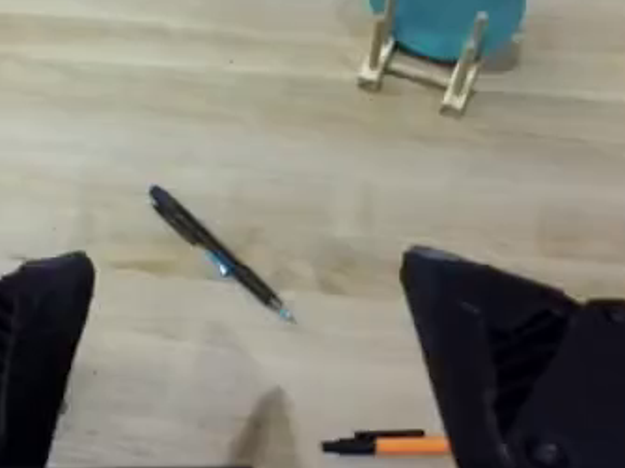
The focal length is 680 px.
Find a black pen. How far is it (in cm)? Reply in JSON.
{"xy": [174, 215], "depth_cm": 50.2}
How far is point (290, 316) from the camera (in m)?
0.470
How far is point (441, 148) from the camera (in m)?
0.515
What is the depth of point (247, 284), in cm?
47.6
